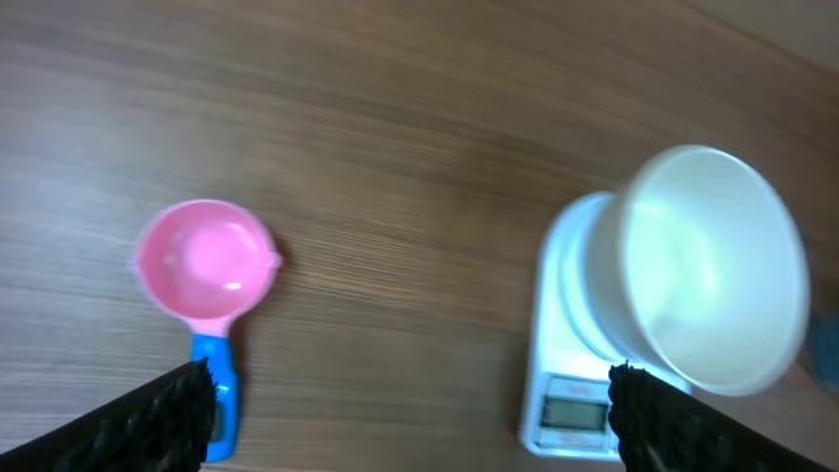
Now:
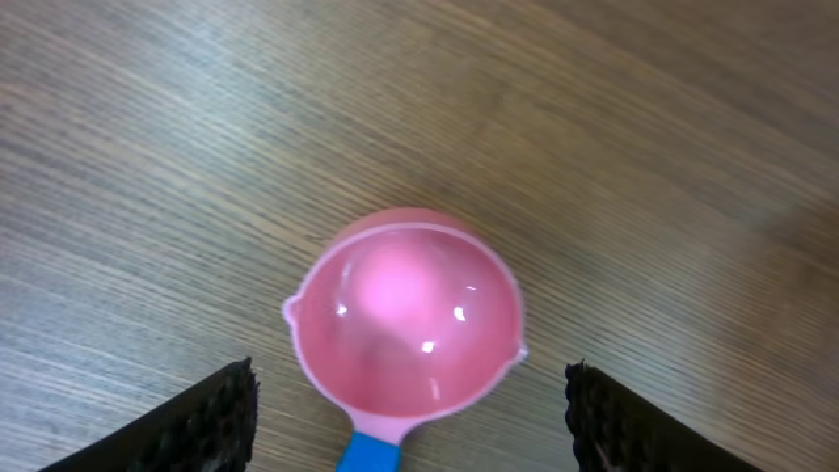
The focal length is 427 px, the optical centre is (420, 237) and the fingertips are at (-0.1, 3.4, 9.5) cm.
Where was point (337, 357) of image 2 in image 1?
[175, 290]
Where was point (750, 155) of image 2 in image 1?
[404, 142]
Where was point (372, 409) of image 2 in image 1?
[202, 317]
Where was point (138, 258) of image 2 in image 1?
[35, 279]
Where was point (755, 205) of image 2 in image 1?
[417, 167]
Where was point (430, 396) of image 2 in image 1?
[234, 302]
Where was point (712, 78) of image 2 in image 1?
[367, 108]
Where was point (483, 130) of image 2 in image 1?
[242, 162]
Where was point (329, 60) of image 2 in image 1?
[142, 144]
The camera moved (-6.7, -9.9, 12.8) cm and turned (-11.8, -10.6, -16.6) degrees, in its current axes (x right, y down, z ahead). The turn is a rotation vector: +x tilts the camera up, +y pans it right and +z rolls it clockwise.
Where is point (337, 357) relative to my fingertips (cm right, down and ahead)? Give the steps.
Same point in image 1: (175, 290)
Lens distortion: small
Corrected for the turn = (175, 290) rotated by (11.8, 10.6, 16.6) degrees = (276, 146)
Shift in y = 146 - 357 = -211 px
Pixels from centre = 146 - 237 = -91 px
Depth = (focal length * move down - pixels from centre * move ahead) / shift = (427 * (-9.9) - (-91) * 12.8) / (-211) = (-4227.3 - (-1164.8)) / (-211) = -3062.5 / (-211) = 14.5 cm
Right of the camera = (x - centre x) * depth / focal length = (337 - 420) * 14.5 / 427 = -2.8 cm
Down from the camera = (y - centre y) * depth / focal length = (357 - 237) * 14.5 / 427 = 4.1 cm
From the fingertips = (right, down, depth) - fingertips = (-2.8, 4.1, 14.5) - (-0.1, 3.4, 9.5) = (-2.7, 0.7, 5.0) cm
Between the fingers? no
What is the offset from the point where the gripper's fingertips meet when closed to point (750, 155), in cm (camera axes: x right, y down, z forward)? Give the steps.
Same point in image 1: (404, 142)
Lens distortion: small
Corrected for the turn = (404, 142) rotated by (11.8, 10.6, 16.6) degrees = (528, 54)
Shift in x = 528 - 750 = -222 px
Pixels from centre = 528 - 420 = 108 px
Depth = (focal length * move right - pixels from centre * move ahead) / shift = (427 * (-6.7) - 108 * 12.8) / (-222) = (-2860.9 - 1382.4) / (-222) = -4243.3 / (-222) = 19.1 cm
Right of the camera ≈ 15.0 cm
Down from the camera ≈ -3.7 cm
From the fingertips = (right, down, depth) - fingertips = (15.0, -3.7, 19.1) - (-0.1, 3.4, 9.5) = (15.1, -7.1, 9.6) cm
Between the fingers? no
